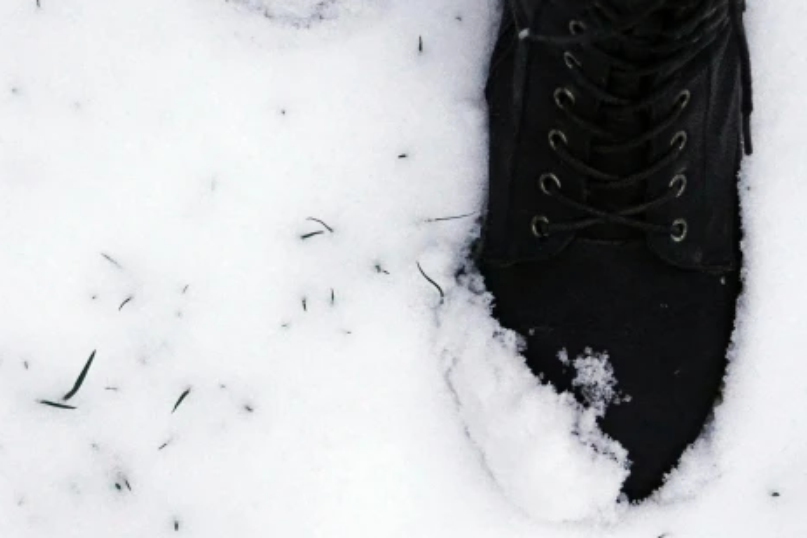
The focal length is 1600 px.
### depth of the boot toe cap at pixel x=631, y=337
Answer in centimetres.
66.8

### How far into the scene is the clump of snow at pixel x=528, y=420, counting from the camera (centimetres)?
67.2

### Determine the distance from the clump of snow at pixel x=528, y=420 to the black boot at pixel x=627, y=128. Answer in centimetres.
13.4

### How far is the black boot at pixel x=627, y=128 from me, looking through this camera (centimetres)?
63.1

